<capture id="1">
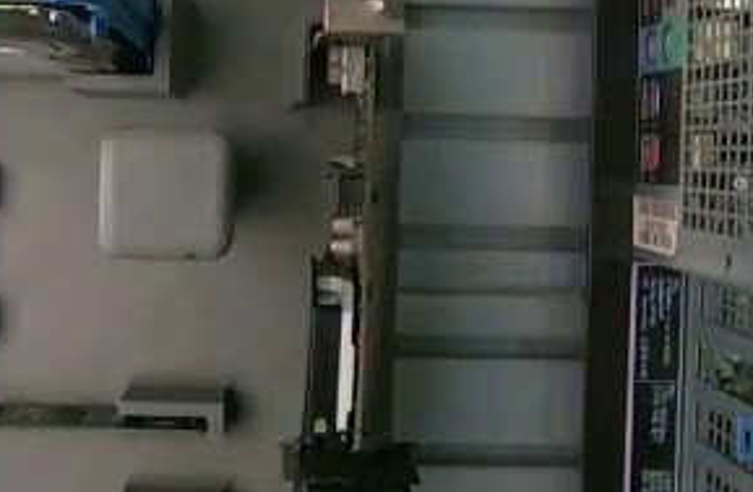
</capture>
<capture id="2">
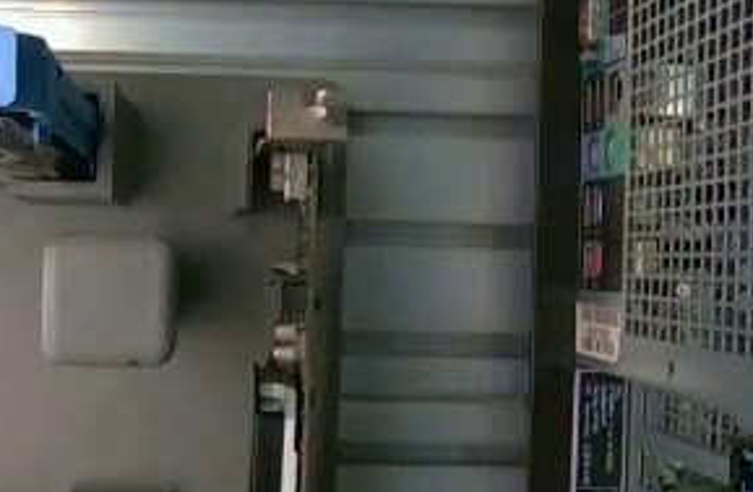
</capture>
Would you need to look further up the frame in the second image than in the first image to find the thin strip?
No
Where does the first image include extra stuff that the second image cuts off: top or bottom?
Bottom
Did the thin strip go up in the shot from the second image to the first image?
Yes
